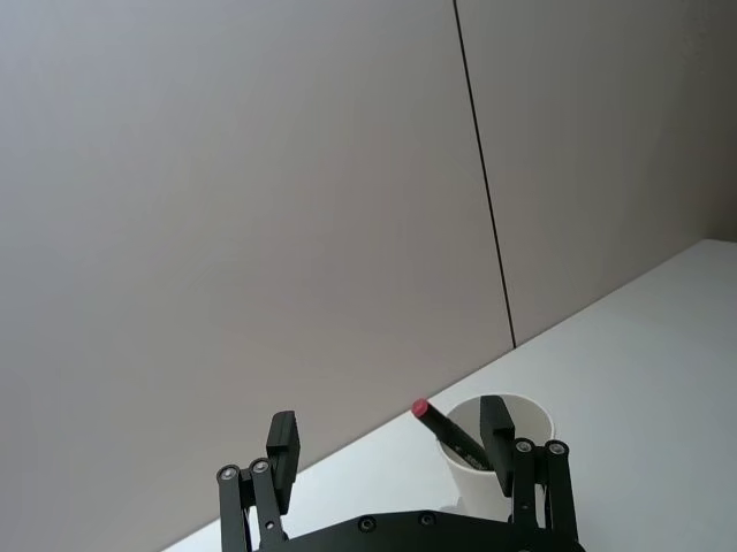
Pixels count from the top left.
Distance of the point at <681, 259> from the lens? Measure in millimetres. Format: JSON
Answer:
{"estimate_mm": 758}
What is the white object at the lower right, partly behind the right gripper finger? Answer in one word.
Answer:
Cup
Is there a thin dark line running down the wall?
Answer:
Yes, a thin dark line runs down the wall.
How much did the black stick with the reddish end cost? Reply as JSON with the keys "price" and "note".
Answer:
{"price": null, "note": "The price can't be told from the photo."}
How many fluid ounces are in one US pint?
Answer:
16 US fluid ounces
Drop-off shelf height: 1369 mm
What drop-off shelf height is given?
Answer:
The drop-off shelf height is given as 1369 mm.
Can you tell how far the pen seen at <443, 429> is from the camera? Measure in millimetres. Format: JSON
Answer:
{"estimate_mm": 330}
